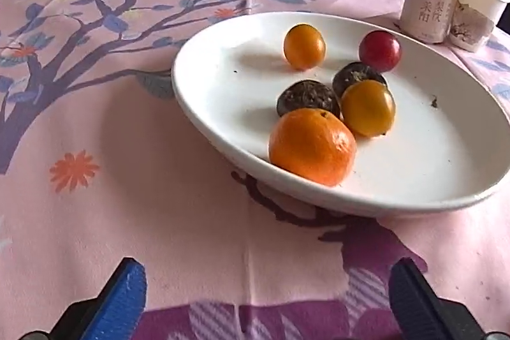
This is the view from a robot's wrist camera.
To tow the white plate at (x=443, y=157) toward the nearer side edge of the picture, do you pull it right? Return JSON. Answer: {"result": "yes"}
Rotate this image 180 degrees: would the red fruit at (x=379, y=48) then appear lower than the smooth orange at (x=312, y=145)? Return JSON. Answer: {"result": "yes"}
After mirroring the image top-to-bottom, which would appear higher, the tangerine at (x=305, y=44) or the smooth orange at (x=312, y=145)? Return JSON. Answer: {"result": "the smooth orange"}
